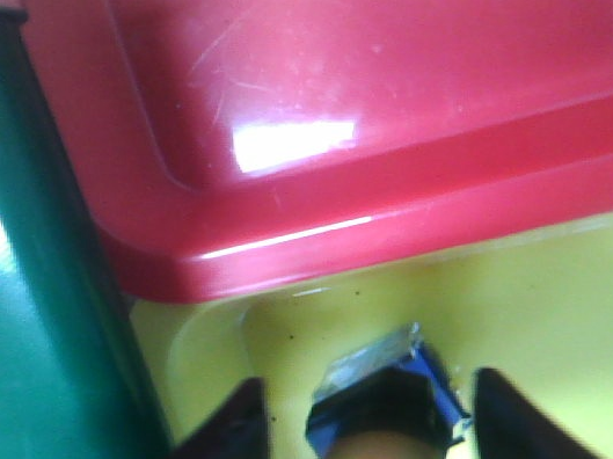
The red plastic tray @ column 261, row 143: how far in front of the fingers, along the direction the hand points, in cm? roughly 6.9 cm
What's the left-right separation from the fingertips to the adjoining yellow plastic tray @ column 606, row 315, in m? 0.071 m right
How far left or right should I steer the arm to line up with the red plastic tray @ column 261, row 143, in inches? 1.3 in left
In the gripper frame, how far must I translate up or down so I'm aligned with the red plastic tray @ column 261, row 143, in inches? 1.8 in up
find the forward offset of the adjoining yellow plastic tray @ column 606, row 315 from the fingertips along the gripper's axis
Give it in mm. roughly 62 mm
